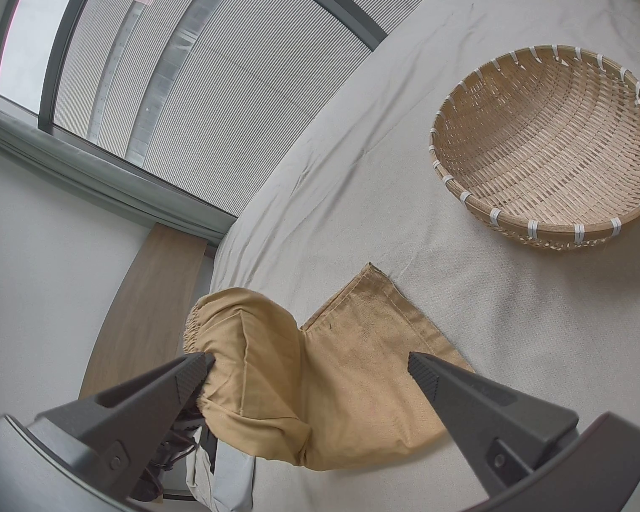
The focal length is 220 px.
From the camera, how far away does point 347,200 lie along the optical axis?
1.544 feet

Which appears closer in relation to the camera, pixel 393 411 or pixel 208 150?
pixel 393 411

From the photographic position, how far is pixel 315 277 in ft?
1.504

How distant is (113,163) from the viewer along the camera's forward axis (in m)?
0.953

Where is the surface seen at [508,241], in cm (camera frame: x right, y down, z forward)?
(20.6, -1.4, 19.6)

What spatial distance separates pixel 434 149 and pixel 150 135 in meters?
1.480

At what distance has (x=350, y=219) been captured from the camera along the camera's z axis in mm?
437

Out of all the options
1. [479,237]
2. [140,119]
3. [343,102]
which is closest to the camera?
[479,237]

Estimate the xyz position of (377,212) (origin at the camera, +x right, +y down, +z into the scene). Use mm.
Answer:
(105, -79, 386)

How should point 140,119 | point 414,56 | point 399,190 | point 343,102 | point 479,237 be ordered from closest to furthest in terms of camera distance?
point 479,237, point 399,190, point 414,56, point 343,102, point 140,119

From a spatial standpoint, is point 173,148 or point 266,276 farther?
point 173,148

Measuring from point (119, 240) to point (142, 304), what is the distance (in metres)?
0.515

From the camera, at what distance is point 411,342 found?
252mm

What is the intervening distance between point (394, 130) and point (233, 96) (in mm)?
978

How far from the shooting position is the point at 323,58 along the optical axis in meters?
0.870

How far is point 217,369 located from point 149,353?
97.0cm

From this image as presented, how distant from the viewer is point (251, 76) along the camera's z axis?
881mm

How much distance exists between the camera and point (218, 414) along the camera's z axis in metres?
0.169

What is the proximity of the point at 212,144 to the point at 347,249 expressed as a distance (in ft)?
3.773

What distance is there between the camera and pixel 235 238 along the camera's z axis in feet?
3.732

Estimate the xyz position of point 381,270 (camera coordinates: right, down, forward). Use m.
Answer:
(0.095, 0.022, 0.332)

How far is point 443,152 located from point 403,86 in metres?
0.384
